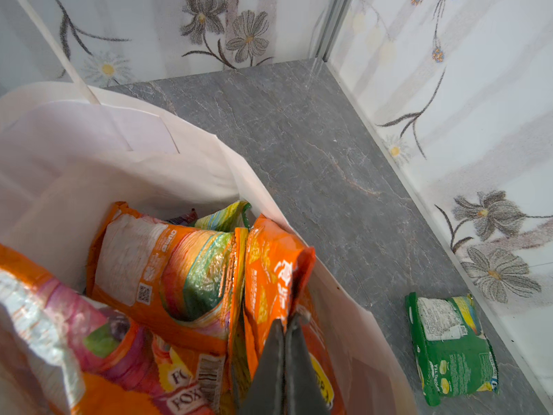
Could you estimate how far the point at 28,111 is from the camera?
11.7 cm

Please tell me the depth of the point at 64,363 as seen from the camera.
9.1 cm

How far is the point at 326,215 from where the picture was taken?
42.2 cm

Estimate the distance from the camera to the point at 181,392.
12.1 cm

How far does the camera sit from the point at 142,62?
46.0 cm

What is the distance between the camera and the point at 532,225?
35.1 cm

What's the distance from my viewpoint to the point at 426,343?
33.9 cm

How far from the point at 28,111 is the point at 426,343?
46.4 cm

